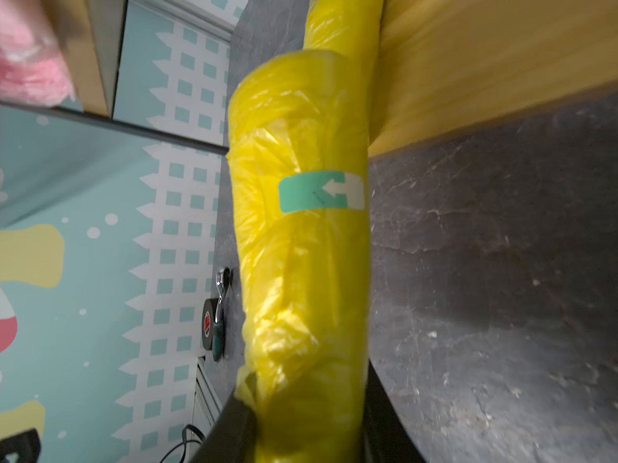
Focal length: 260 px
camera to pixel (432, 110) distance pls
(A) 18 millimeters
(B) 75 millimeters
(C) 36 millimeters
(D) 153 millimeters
D
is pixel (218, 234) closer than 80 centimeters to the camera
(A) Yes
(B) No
A
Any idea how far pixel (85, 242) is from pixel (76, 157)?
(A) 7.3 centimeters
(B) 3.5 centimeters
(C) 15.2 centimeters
C
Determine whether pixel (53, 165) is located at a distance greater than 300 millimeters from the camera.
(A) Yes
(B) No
A
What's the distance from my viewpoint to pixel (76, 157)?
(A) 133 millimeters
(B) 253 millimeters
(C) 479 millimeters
C
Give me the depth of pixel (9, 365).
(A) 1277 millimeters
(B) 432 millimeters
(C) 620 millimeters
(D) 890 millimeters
B
